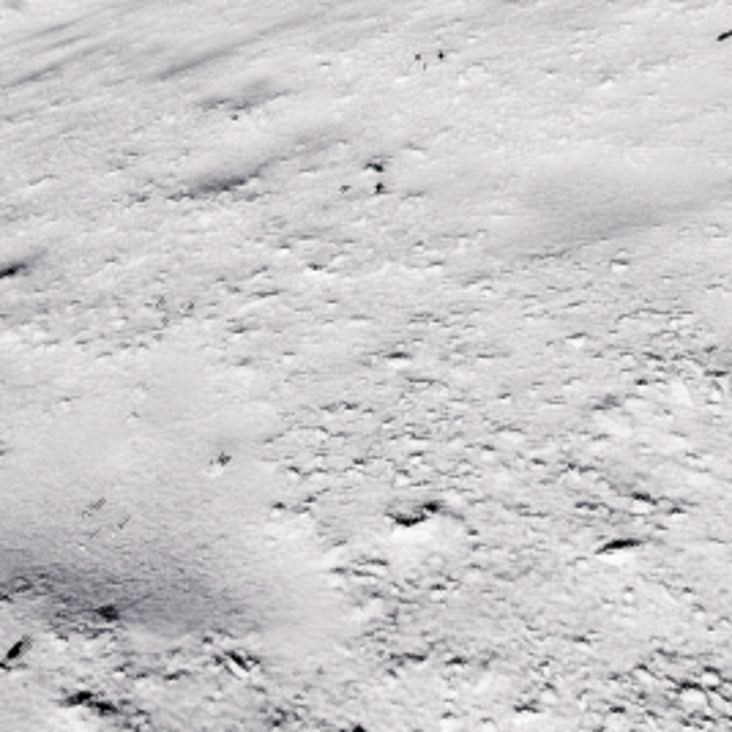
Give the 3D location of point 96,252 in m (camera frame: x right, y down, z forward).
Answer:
(-1.53, -0.64, 4.77)

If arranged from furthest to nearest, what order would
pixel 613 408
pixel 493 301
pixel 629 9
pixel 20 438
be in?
pixel 629 9, pixel 493 301, pixel 20 438, pixel 613 408

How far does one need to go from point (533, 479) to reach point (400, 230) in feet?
5.91

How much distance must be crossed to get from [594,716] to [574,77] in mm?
3947

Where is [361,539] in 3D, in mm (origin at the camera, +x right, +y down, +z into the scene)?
(-29, 539, 2729)

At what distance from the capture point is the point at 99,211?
17.1ft

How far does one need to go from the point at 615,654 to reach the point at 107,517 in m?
1.64

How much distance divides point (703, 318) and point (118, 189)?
3.50 m

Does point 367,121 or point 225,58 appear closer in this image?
point 367,121

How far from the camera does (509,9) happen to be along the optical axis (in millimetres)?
6235

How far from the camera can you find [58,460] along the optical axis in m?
3.26

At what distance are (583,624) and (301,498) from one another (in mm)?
914

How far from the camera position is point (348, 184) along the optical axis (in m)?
4.90

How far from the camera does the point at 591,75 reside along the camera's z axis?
5.35 m

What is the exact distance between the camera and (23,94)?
7.70 metres

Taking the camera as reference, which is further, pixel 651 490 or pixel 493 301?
pixel 493 301

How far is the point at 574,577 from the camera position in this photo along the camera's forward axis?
2658 mm

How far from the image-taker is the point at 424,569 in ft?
8.74

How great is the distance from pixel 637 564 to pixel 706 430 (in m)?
0.57

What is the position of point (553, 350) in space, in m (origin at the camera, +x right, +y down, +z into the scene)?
(0.64, -0.05, 3.38)

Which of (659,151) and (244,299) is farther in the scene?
(659,151)

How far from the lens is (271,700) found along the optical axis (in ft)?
7.75

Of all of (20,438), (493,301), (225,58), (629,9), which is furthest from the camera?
(225,58)
